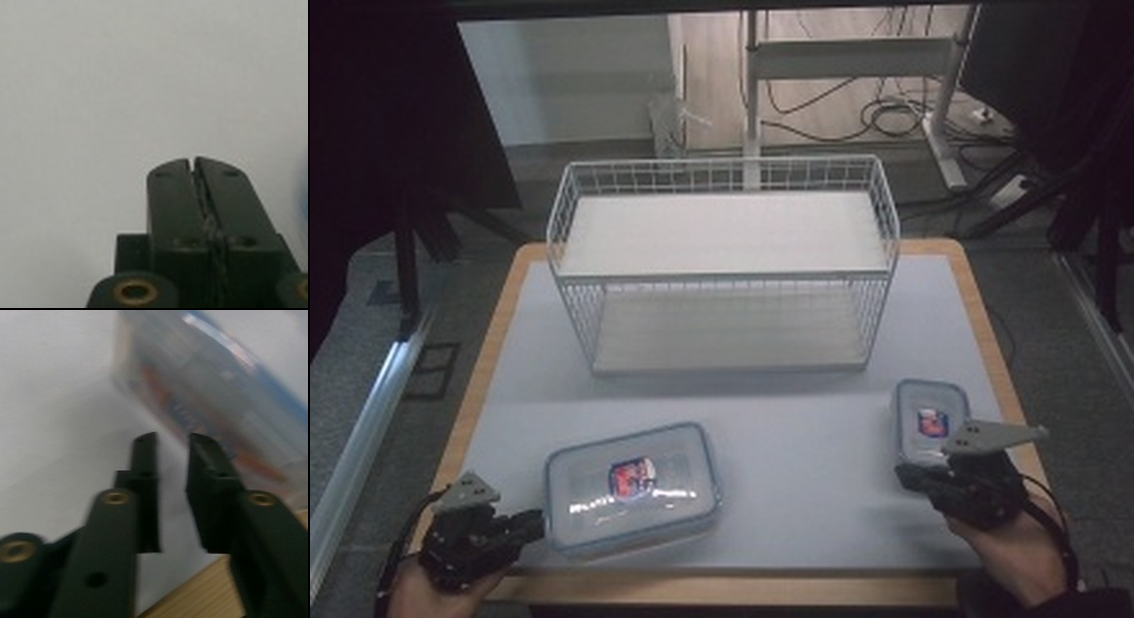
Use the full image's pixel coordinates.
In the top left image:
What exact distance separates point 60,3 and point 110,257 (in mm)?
116

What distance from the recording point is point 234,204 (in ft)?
0.31

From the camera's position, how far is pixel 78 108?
201 millimetres

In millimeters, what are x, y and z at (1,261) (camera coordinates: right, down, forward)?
(-50, 35, 173)

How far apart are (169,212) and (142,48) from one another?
0.13m

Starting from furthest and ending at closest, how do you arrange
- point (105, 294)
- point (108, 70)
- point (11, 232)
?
point (108, 70) → point (11, 232) → point (105, 294)

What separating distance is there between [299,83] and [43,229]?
0.10 metres

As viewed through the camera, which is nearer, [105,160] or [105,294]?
[105,294]

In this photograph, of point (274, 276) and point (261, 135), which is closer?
point (274, 276)

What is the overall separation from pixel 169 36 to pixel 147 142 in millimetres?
49

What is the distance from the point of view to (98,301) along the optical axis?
0.228 ft

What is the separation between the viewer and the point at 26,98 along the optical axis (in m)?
0.21

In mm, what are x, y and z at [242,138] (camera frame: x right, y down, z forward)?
(30, -5, 187)

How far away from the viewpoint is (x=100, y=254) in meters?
0.17

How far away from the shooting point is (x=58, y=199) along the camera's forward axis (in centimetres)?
18.2

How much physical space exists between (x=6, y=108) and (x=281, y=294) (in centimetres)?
15.6

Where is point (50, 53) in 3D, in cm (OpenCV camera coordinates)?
(-4.1, -4.0, 21.6)

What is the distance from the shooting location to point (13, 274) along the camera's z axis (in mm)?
171

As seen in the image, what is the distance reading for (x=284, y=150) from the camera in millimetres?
183

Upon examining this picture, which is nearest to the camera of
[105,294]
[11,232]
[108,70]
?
[105,294]

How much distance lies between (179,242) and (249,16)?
0.15 m

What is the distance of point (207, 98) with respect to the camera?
197 millimetres

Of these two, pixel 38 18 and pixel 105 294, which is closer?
pixel 105 294
